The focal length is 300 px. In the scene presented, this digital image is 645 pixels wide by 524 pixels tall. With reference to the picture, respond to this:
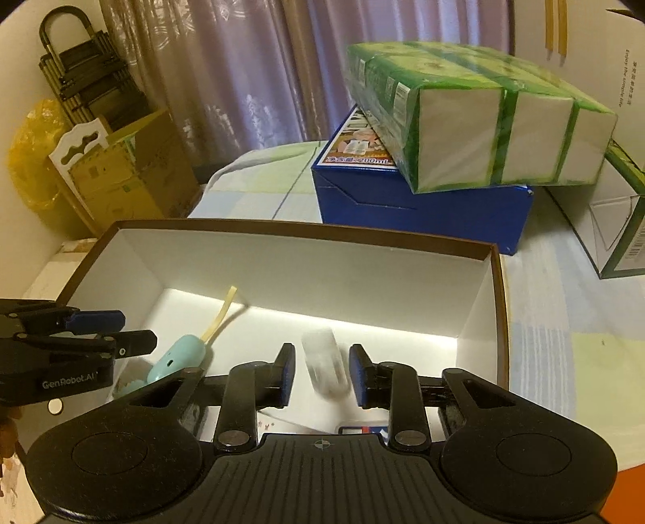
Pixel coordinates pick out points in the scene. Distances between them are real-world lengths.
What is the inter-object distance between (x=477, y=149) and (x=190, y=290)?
0.292 m

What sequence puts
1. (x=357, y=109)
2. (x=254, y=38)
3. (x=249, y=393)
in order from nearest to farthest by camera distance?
1. (x=249, y=393)
2. (x=357, y=109)
3. (x=254, y=38)

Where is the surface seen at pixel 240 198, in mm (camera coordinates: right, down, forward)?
(-113, -112, 409)

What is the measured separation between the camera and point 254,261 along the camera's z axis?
21.9 centimetres

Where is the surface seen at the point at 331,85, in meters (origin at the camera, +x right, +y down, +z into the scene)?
(0.042, -0.742, 1.001)

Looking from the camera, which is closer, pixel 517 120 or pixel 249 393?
pixel 249 393

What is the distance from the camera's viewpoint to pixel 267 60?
0.972 metres

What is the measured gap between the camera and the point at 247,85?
3.533 feet

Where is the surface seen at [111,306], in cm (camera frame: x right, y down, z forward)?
(-20.1, 2.9, 24.0)

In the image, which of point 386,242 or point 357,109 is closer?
point 386,242

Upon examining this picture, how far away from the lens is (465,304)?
18.6 cm

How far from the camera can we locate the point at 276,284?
23.4cm

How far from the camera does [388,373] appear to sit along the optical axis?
0.094 meters

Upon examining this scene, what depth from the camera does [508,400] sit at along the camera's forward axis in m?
0.064

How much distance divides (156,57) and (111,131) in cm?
45.4

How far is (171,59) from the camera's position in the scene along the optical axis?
100.8 centimetres

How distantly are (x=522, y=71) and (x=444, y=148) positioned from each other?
0.478 ft

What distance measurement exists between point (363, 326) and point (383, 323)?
0.057 feet

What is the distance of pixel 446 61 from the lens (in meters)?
0.203

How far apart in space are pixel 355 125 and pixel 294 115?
0.982 m

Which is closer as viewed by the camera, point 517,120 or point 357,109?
point 517,120

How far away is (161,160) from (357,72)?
79.5cm

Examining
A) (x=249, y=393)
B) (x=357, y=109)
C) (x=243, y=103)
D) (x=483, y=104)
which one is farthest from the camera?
(x=243, y=103)
